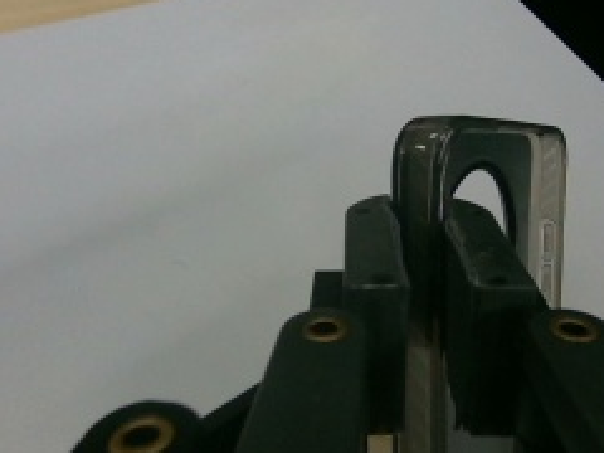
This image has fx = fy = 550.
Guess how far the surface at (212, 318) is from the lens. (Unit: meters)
Approx. 0.259 metres
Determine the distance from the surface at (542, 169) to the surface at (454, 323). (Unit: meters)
Approx. 0.057 metres
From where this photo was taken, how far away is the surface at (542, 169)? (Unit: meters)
Approx. 0.124 metres
